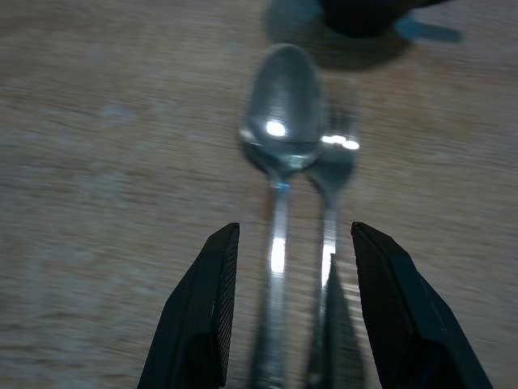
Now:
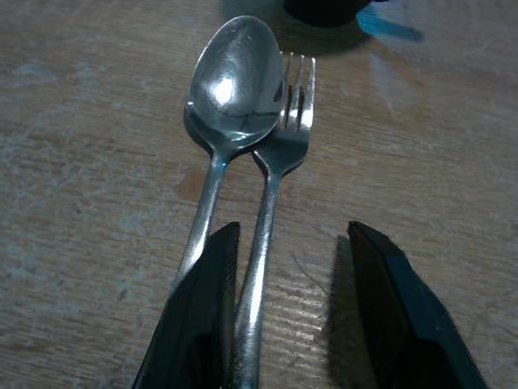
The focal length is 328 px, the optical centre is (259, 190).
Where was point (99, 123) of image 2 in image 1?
[179, 155]
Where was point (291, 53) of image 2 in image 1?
[337, 69]
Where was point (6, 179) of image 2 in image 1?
[115, 212]
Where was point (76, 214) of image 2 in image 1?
[176, 239]
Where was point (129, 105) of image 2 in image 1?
[201, 136]
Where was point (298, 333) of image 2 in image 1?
hidden
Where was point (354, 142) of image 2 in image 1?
[404, 154]
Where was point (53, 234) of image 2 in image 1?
[162, 257]
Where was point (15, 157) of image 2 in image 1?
[118, 192]
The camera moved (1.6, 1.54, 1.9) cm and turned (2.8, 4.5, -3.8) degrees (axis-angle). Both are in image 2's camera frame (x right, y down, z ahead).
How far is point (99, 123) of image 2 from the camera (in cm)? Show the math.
Match in image 1: (179, 155)
Lens distortion: small
With the camera's turn undone = (179, 155) rotated by (-2.8, -4.5, 3.8) degrees = (154, 164)
Shift in x = 154 − 99 = 55 px
Pixels from centre = 154 − 259 = -105 px
Depth = (focal length × move right − pixels from centre × move ahead) ÷ shift = (328 × 1.6 − (-105) × 1.9) ÷ 55 = (524.8 − (-199.5)) ÷ 55 = 724.3 ÷ 55 = 13.2 cm
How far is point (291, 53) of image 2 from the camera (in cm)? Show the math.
Match in image 1: (337, 69)
Lens distortion: small
With the camera's turn undone = (337, 69) rotated by (-2.8, -4.5, 3.8) degrees = (316, 93)
Shift in y = 93 − 53 = 40 px
Pixels from centre = 93 − 190 = -97 px
Depth = (focal length × move down − pixels from centre × move ahead) ÷ shift = (328 × 1.54 − (-97) × 1.9) ÷ 40 = (505.12 − (-184.3)) ÷ 40 = 689.42 ÷ 40 = 17.2 cm
